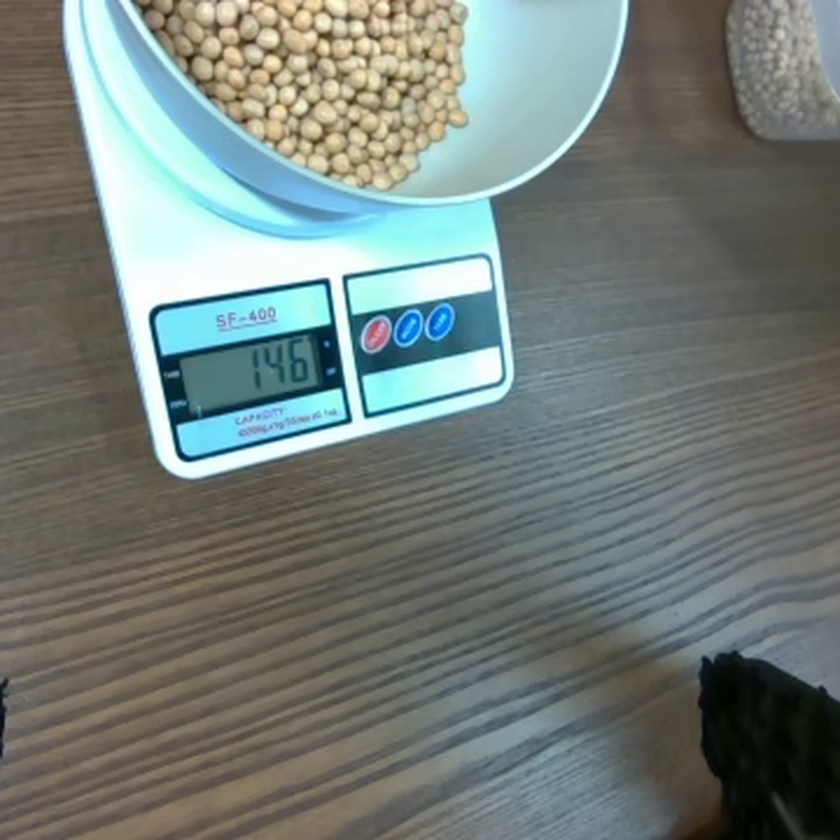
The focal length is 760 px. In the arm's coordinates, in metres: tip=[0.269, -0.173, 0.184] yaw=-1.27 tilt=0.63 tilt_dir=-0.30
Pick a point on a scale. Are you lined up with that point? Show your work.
Scale: at (318, 318)
Going straight down, the gripper lands at: (159, 538)
Error right in the picture ≈ 0.053 m
Error up in the picture ≈ 0.082 m
Picture right, in the arm's axes = (cos(yaw), sin(yaw)) = (cos(-1.27), sin(-1.27)) = (0.296, -0.955)
Picture up, in the arm's axes = (-sin(yaw), cos(yaw)) = (0.955, 0.296)
Move = error right × picture right + error up × picture up = 0.053 × (0.296, -0.955) + 0.082 × (0.955, 0.296) = (0.094, -0.026) m
Target = tip + move = (0.269, -0.173) + (0.094, -0.026) = (0.363, -0.199) m
Length of the move = √(0.094² + (-0.026)²) = 0.098 m
Lined up (within 0.02 m)? 0.098 ≥ 0.02, so no
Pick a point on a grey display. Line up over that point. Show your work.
Grey display: at (257, 372)
Going straight down, the gripper lands at: (159, 538)
Error right in the picture ≈ 0.030 m
Error up in the picture ≈ 0.061 m
Picture right, in the arm's axes = (cos(yaw), sin(yaw)) = (cos(-1.27), sin(-1.27)) = (0.296, -0.955)
Picture up, in the arm's axes = (-sin(yaw), cos(yaw)) = (0.955, 0.296)
Move = error right × picture right + error up × picture up = 0.030 × (0.296, -0.955) + 0.061 × (0.955, 0.296) = (0.067, -0.011) m
Target = tip + move = (0.269, -0.173) + (0.067, -0.011) = (0.336, -0.184) m
Length of the move = √(0.067² + (-0.011)²) = 0.068 m
Lined up before moving (within 0.02 m)? 0.068 ≥ 0.02, so no
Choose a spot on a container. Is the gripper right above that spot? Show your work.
Container: at (813, 96)
Going straight down, the gripper lands at: (159, 538)
Error right in the picture ≈ 0.291 m
Error up in the picture ≈ 0.207 m
Picture right, in the arm's axes = (cos(yaw), sin(yaw)) = (cos(-1.27), sin(-1.27)) = (0.296, -0.955)
Picture up, in the arm's axes = (-sin(yaw), cos(yaw)) = (0.955, 0.296)
Move = error right × picture right + error up × picture up = 0.291 × (0.296, -0.955) + 0.207 × (0.955, 0.296) = (0.284, -0.217) m
Target = tip + move = (0.269, -0.173) + (0.284, -0.217) = (0.553, -0.390) m
Length of the move = √(0.284² + (-0.217)²) = 0.357 m
Lined up (within 0.02 m)? 0.357 ≥ 0.02, so no
